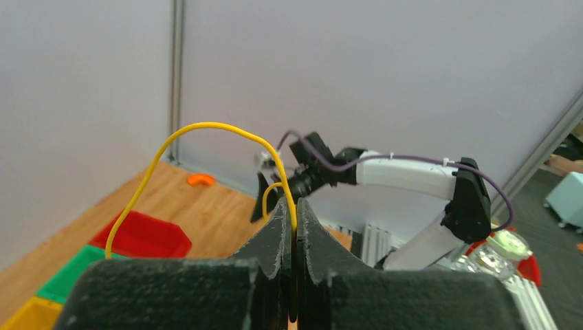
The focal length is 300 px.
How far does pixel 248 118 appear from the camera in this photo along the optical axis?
37.05 inches

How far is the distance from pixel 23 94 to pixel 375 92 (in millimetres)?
757

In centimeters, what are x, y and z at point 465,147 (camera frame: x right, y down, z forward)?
(46.2, -5.5, 80.9)

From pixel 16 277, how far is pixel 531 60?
1214mm

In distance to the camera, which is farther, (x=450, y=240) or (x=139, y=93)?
(x=139, y=93)

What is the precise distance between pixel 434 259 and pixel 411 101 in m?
0.410

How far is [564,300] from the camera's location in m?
2.154

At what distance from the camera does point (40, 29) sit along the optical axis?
0.516 metres

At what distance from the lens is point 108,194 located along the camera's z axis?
2.761ft

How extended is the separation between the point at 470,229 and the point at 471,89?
39.5 cm

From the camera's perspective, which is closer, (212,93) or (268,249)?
(268,249)

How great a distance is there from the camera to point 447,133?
80.4cm

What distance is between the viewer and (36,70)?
1.750 ft

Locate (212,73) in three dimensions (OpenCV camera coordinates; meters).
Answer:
(-0.257, -0.284, 0.898)

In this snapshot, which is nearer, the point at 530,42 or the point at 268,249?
the point at 268,249

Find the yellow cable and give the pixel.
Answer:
(207, 125)

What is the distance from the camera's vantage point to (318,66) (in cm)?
80.6

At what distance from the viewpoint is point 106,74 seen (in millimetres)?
685
